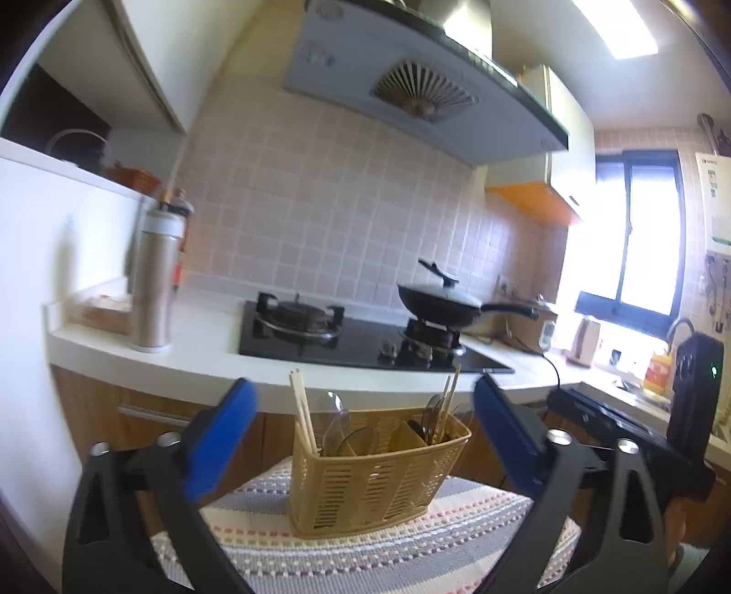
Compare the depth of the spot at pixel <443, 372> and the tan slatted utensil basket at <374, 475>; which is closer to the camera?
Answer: tan slatted utensil basket at <374, 475>
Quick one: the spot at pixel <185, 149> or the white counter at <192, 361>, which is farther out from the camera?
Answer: spot at pixel <185, 149>
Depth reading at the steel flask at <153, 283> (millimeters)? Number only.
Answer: 308
